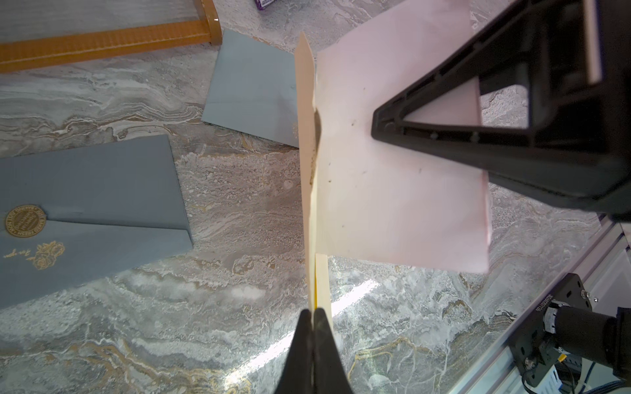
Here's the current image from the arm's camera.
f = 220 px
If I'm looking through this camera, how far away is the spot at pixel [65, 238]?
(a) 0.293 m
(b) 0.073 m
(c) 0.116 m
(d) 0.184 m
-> d
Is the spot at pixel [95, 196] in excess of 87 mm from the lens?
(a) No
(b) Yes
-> b
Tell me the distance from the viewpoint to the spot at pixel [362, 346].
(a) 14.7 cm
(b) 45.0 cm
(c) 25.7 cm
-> c
